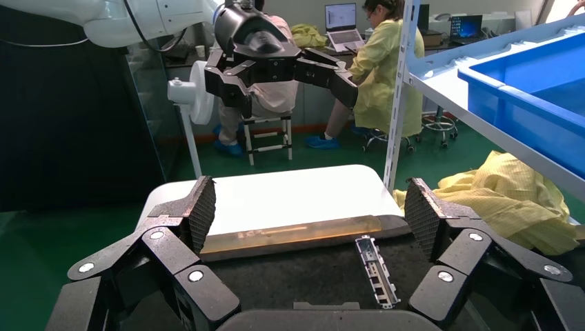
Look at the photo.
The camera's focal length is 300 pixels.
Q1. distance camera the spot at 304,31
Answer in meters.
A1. 2.71 m.

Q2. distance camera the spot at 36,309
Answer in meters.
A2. 1.41 m.

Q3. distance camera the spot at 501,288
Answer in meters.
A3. 0.09 m.

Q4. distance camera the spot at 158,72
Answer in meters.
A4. 2.11 m.

